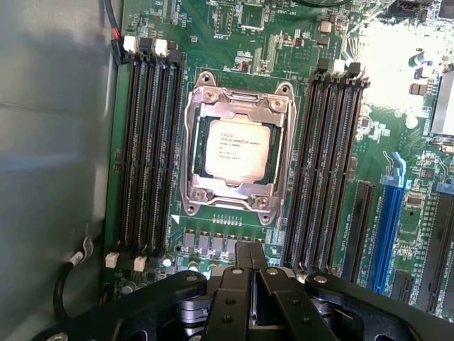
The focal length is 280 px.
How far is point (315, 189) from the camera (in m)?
0.200
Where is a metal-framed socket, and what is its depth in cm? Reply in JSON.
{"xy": [199, 107], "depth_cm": 19.3}
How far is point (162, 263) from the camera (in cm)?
20.5
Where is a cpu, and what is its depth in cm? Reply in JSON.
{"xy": [237, 149], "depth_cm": 19.4}
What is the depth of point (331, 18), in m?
0.189
